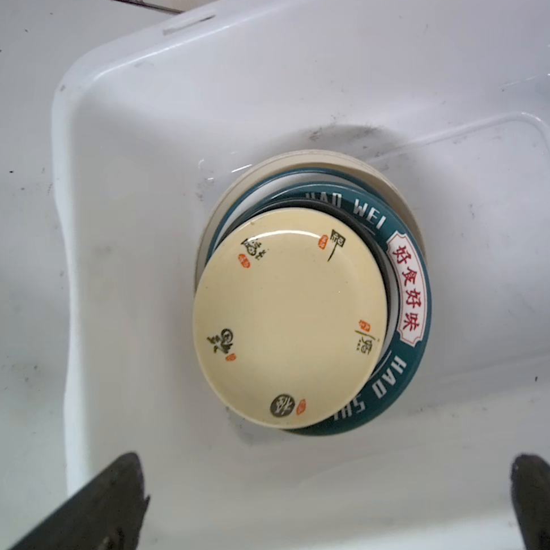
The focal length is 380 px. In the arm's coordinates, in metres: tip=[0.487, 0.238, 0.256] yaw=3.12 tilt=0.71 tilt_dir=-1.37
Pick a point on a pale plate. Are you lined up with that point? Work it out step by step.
Pale plate: at (303, 158)
Going straight down, the gripper lands at: (369, 390)
Offset right in the picture ≈ -0.051 m
Offset up in the picture ≈ 0.175 m
Picture right, in the arm's axes = (cos(yaw), sin(yaw)) = (cos(3.12), sin(3.12)) = (-1.000, 0.022)
Picture up, in the arm's axes = (-sin(yaw), cos(yaw)) = (-0.022, -1.000)
Move = offset right × picture right + offset up × picture up = -0.051 × (-1.000, 0.022) + 0.175 × (-0.022, -1.000) = (0.047, -0.176) m
New position = tip + move = (0.487, 0.238) + (0.047, -0.176) = (0.534, 0.062) m
Distance to move = √(0.047² + (-0.176)²) = 0.182 m
Lined up (within 0.02 m)? 0.182 ≥ 0.02, so no
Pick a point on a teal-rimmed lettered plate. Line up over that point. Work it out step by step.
Teal-rimmed lettered plate: at (411, 297)
Going straight down, the gripper lands at: (369, 390)
Offset right in the picture ≈ 0.032 m
Offset up in the picture ≈ 0.062 m
Picture right, in the arm's axes = (cos(yaw), sin(yaw)) = (cos(3.12), sin(3.12)) = (-1.000, 0.022)
Picture up, in the arm's axes = (-sin(yaw), cos(yaw)) = (-0.022, -1.000)
Move = offset right × picture right + offset up × picture up = 0.032 × (-1.000, 0.022) + 0.062 × (-0.022, -1.000) = (-0.033, -0.061) m
New position = tip + move = (0.487, 0.238) + (-0.033, -0.061) = (0.454, 0.177) m
Distance to move = √((-0.033)² + (-0.061)²) = 0.069 m
Lined up before moving (within 0.02 m)? 0.069 ≥ 0.02, so no
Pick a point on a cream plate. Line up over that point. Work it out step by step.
Cream plate: at (288, 325)
Going straight down, the gripper lands at: (369, 390)
Offset right in the picture ≈ -0.064 m
Offset up in the picture ≈ 0.045 m
Picture right, in the arm's axes = (cos(yaw), sin(yaw)) = (cos(3.12), sin(3.12)) = (-1.000, 0.022)
Picture up, in the arm's axes = (-sin(yaw), cos(yaw)) = (-0.022, -1.000)
Move = offset right × picture right + offset up × picture up = -0.064 × (-1.000, 0.022) + 0.045 × (-0.022, -1.000) = (0.063, -0.046) m
New position = tip + move = (0.487, 0.238) + (0.063, -0.046) = (0.550, 0.192) m
Distance to move = √(0.063² + (-0.046)²) = 0.078 m
Lined up before moving (within 0.02 m)? 0.078 ≥ 0.02, so no
